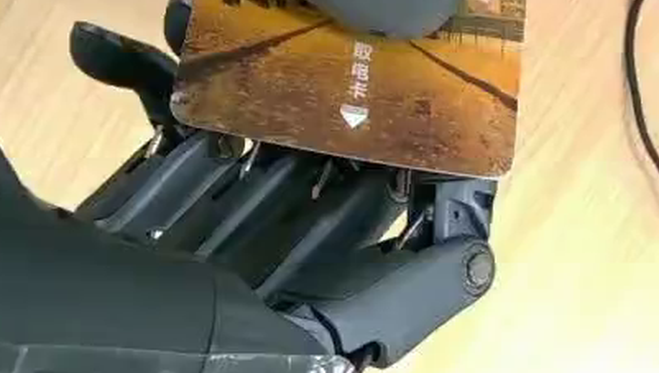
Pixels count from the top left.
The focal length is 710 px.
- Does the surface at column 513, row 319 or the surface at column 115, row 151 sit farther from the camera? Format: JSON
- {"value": "surface at column 513, row 319"}
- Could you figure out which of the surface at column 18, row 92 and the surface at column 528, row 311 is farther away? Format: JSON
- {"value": "surface at column 528, row 311"}
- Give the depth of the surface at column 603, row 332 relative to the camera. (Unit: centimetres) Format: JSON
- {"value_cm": 40.7}
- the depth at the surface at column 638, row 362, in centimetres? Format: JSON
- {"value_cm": 43.0}
